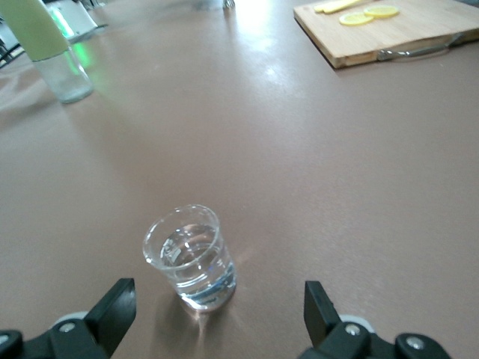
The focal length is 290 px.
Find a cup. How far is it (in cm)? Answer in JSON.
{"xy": [183, 243], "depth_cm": 20.7}
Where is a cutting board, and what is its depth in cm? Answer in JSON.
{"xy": [424, 24], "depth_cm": 43.8}
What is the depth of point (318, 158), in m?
0.29
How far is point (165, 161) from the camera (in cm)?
33.8
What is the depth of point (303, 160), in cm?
29.0
